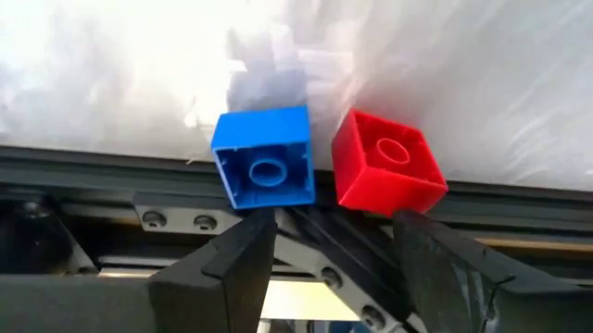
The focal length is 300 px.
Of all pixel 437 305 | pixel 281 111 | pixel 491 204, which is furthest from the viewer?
pixel 491 204

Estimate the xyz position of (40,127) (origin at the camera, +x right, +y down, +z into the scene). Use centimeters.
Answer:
(-9.4, -1.5, 10.7)

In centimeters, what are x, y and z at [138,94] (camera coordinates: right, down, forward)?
(-5.4, -2.5, 10.0)

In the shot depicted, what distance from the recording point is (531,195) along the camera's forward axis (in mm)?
134

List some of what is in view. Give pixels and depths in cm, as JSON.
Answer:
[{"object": "dark frame rail", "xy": [93, 166], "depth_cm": 11.4}, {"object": "blue block", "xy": [264, 156], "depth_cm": 9.2}, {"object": "red block", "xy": [387, 174], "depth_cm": 8.4}]

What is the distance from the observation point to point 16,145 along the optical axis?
0.11 m

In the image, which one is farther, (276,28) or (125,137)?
(125,137)

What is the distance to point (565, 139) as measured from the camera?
0.12 meters

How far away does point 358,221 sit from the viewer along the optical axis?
0.366 ft

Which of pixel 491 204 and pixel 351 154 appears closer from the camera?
pixel 351 154

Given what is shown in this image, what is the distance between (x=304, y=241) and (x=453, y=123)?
70 millimetres

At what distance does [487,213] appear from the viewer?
125 millimetres

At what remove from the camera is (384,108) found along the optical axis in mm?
106

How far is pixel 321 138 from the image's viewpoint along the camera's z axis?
11.4cm

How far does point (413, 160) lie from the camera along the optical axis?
0.10 m

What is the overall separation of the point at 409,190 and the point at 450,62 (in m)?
0.04

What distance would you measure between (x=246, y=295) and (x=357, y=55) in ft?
0.25

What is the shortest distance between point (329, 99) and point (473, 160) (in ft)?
0.23
